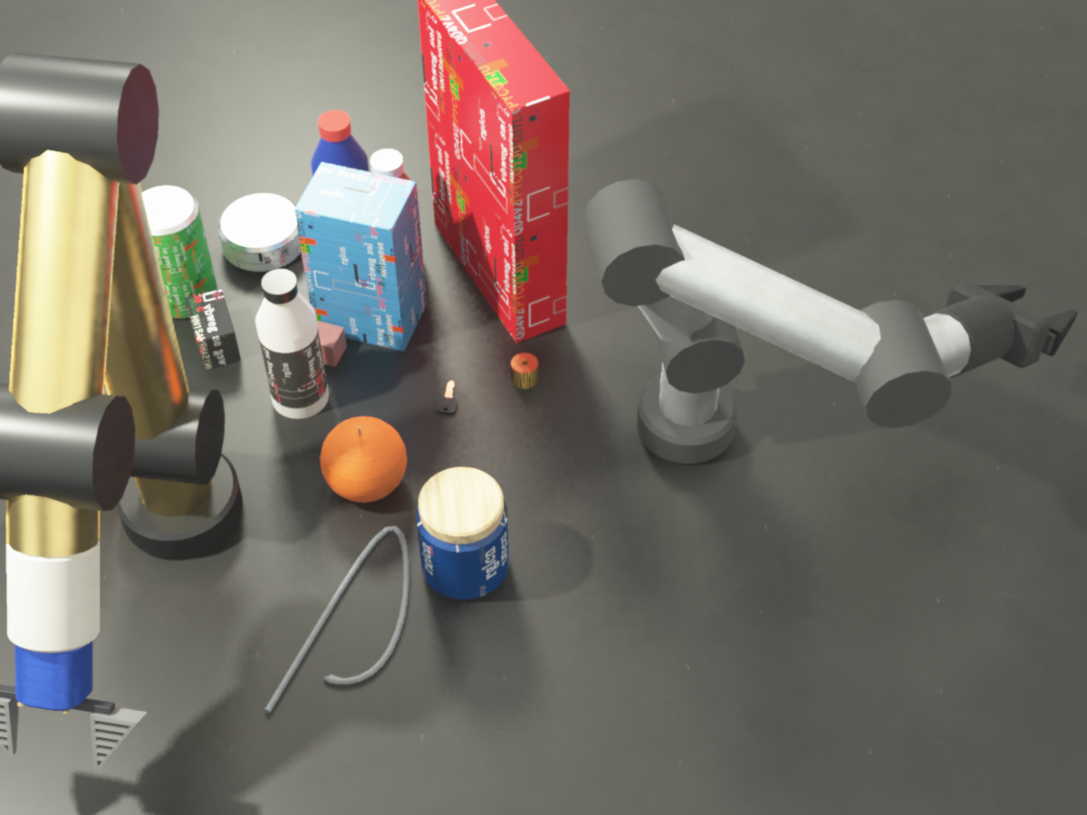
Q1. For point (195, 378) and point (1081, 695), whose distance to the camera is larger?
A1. Point (195, 378).

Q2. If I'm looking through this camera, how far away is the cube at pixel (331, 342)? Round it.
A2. Roughly 1.5 m.

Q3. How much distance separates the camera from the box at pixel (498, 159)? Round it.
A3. Roughly 1.4 m.

